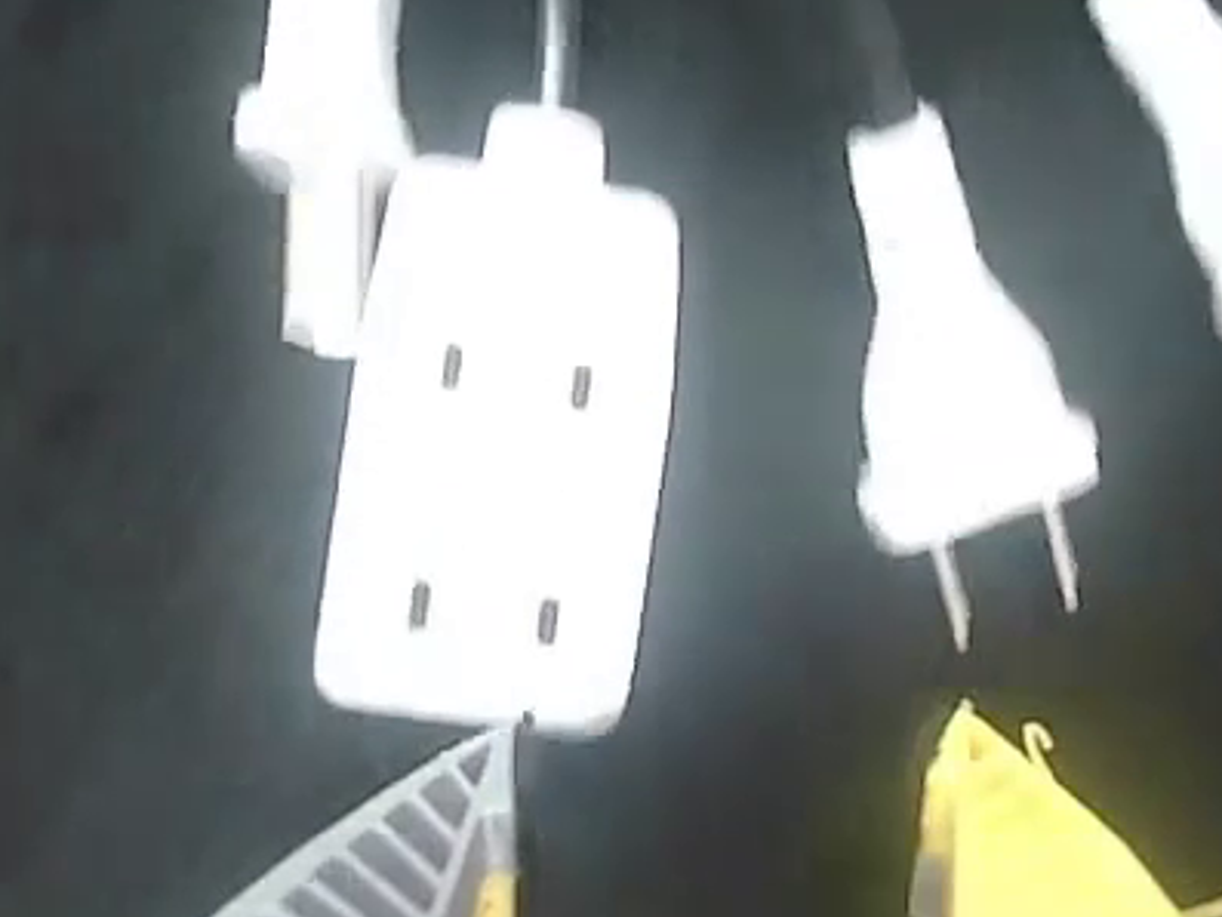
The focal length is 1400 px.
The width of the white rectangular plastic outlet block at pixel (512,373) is 28 millimetres.
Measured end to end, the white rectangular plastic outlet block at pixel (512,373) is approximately 56 millimetres.
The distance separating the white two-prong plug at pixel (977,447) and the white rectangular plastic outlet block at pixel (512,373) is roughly 44 millimetres.
